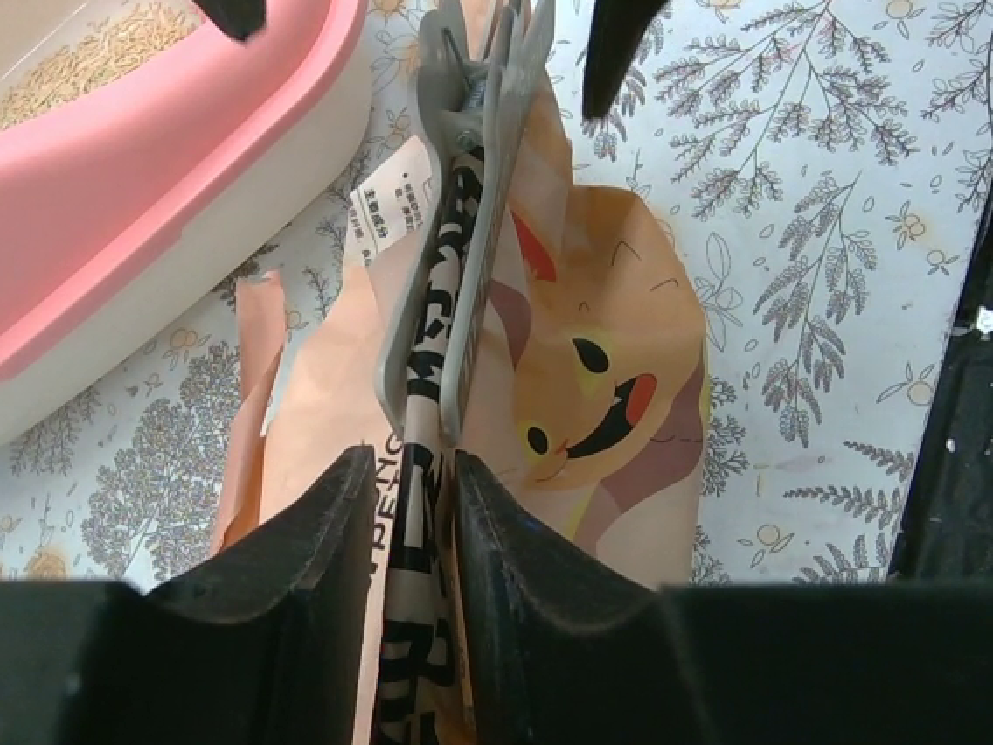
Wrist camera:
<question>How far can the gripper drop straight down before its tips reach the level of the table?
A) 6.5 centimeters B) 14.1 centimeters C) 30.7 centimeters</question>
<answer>B</answer>
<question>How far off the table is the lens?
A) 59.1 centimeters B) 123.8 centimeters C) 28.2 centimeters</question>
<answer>C</answer>
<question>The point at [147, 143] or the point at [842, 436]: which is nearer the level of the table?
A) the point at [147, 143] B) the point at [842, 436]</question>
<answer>B</answer>
